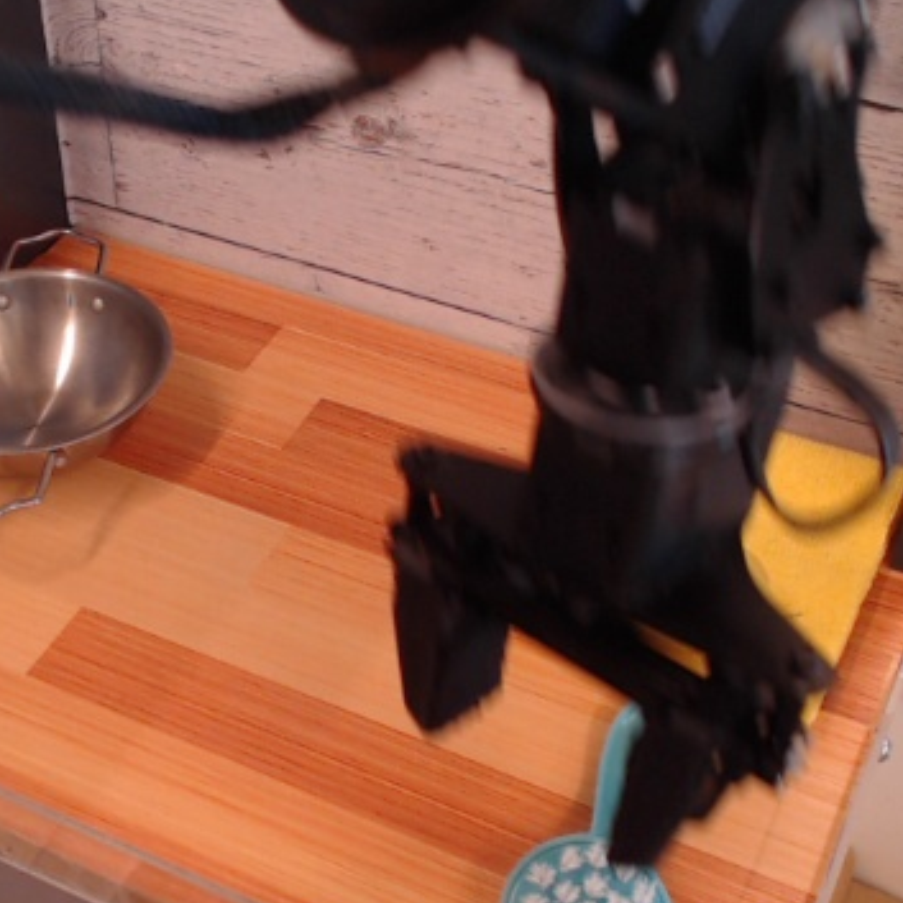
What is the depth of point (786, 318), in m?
0.264
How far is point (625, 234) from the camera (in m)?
0.261
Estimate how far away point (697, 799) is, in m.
0.307
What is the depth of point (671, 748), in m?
0.305
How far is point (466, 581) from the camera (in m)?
0.336
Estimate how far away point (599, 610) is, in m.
0.306
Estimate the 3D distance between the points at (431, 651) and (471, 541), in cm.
2.7
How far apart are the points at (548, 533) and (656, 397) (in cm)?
4.4
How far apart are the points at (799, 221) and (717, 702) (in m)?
0.094
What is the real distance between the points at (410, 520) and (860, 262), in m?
0.115
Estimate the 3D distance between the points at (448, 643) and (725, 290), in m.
0.112
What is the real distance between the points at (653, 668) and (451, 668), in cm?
5.3
